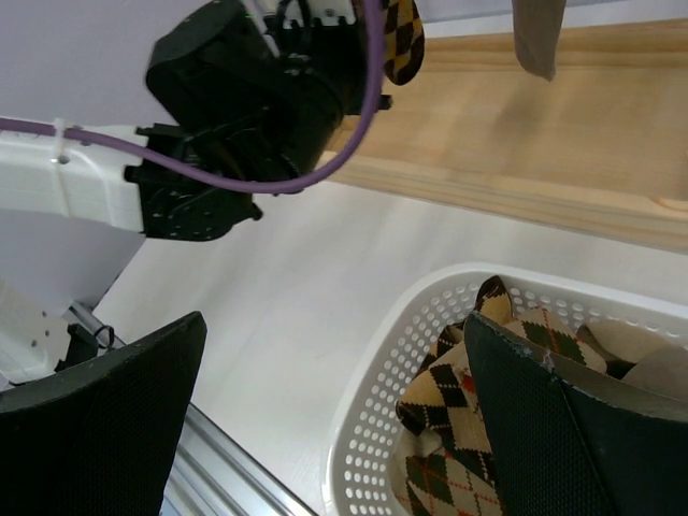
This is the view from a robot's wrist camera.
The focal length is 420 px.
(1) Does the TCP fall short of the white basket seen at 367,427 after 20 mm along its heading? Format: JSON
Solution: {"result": true}
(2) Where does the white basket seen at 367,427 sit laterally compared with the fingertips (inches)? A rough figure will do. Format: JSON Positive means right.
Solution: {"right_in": 1}
